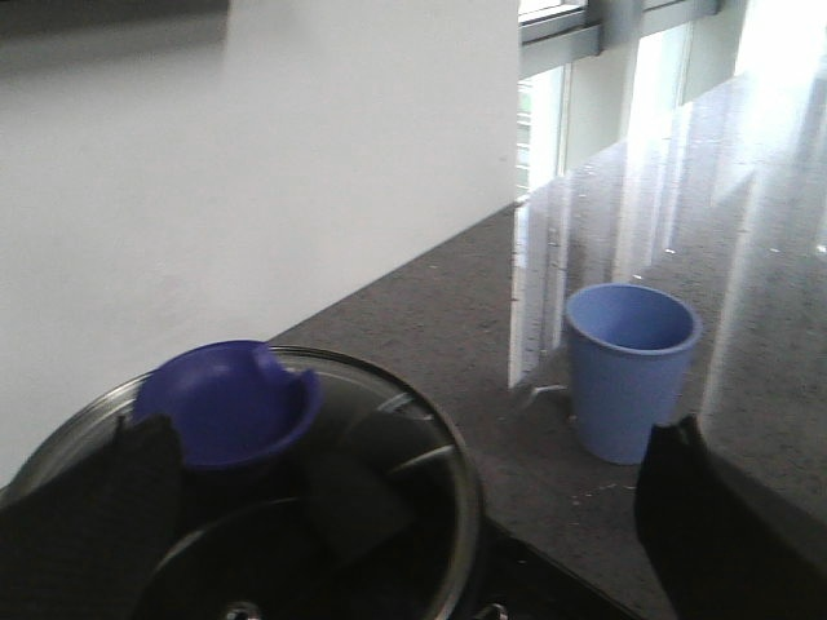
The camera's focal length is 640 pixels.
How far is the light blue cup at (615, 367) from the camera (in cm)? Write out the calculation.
True size ≈ 12.0 cm
Opposite edges: (586, 449), (645, 287)
Size in the image = √((645 - 586)² + (449 - 287)²) = 172 px
Depth = focal length × true size / size in the image = 640 × 12.0 / 172 = 44.7 cm
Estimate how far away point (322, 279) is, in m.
0.605
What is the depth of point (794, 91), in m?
1.276
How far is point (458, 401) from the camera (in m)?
0.510
